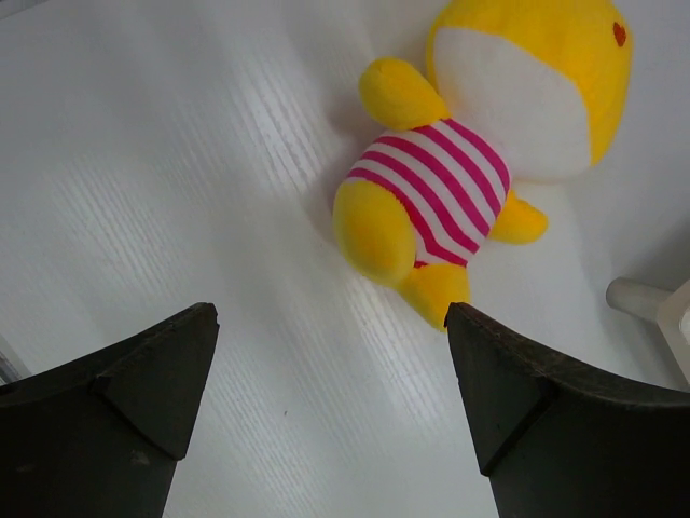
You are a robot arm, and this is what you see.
| the point at (73, 27) z-depth | 20.4 cm. |
| the point at (656, 371) observed depth | 33.6 cm. |
| camera range to the point at (302, 49) | 22.9 cm. |
| the point at (528, 312) depth beyond the point at (146, 31) | 8.5 cm. |
| distance from camera to the point at (29, 55) | 20.2 cm. |
| the point at (302, 261) z-depth | 25.2 cm. |
